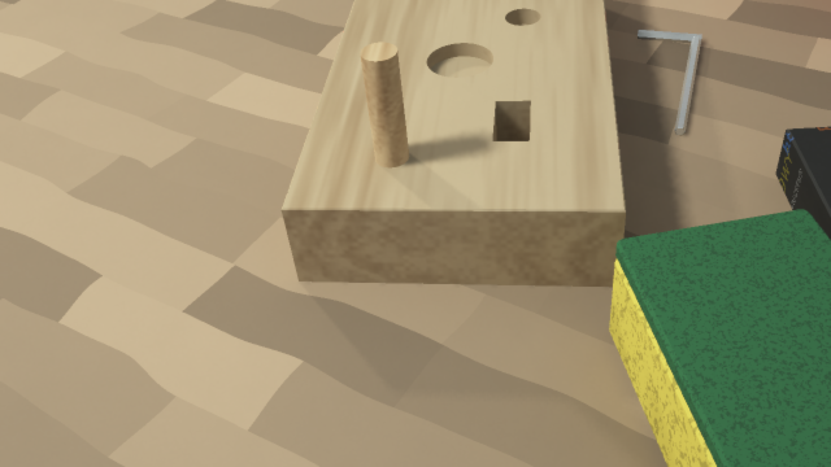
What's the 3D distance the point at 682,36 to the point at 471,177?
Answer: about 17.0 cm
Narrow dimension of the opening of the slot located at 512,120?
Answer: about 1.3 cm
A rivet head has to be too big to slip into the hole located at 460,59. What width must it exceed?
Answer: about 2.6 cm
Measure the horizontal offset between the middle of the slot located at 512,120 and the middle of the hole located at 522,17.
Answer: about 7.7 cm
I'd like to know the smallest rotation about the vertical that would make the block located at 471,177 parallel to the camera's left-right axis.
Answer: about 84°
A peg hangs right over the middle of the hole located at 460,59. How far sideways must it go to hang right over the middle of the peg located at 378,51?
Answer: about 6.7 cm
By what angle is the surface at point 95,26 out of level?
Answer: about 0°
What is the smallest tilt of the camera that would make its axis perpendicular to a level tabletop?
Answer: about 49°
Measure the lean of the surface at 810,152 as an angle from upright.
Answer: about 90°
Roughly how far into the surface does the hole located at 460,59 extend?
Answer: about 0.6 cm
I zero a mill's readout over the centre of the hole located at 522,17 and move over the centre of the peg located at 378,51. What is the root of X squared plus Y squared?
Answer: about 10.7 cm
